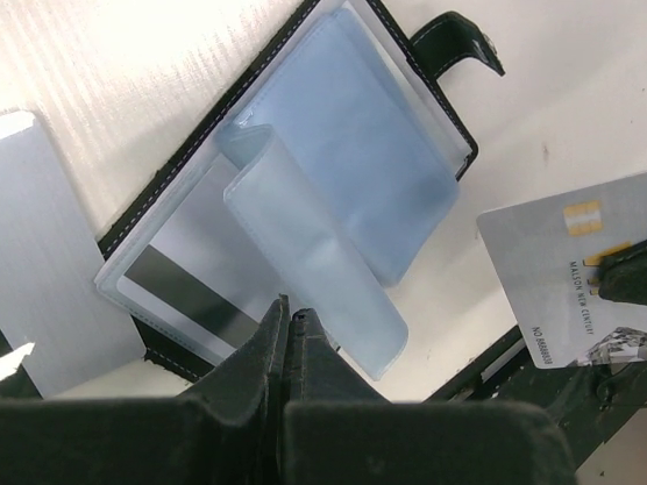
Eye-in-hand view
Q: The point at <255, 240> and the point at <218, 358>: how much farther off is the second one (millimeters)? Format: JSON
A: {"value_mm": 38}
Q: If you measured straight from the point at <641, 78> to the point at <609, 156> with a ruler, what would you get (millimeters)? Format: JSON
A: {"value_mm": 50}
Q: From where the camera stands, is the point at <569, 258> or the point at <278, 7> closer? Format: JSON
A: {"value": "point at <569, 258>"}
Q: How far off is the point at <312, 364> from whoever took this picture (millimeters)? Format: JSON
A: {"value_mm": 93}
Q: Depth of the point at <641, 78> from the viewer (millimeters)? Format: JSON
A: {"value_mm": 276}
